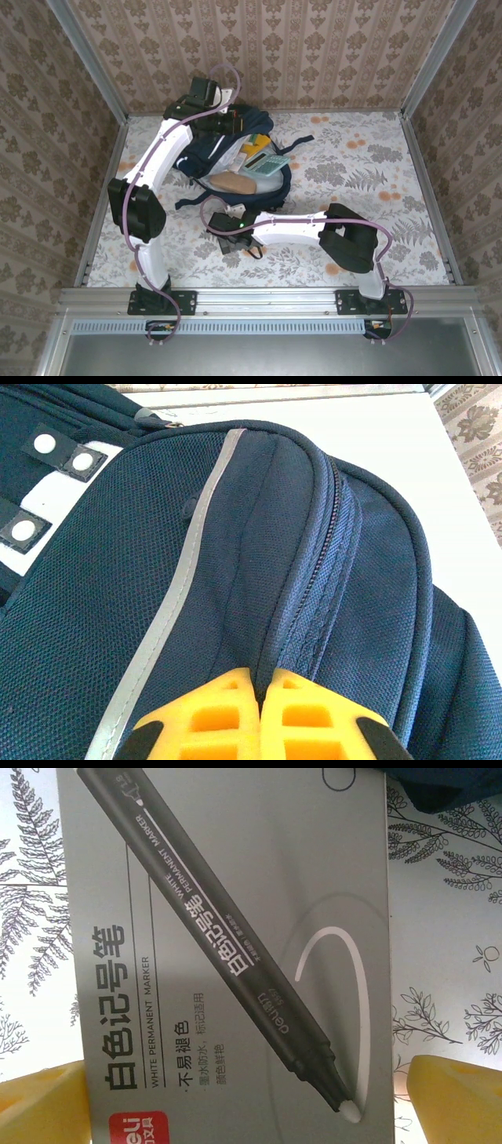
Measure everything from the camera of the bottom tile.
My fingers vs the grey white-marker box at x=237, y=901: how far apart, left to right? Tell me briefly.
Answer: My estimate is 0.5cm left.
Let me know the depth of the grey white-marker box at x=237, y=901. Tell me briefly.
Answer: The depth is 7.8cm.
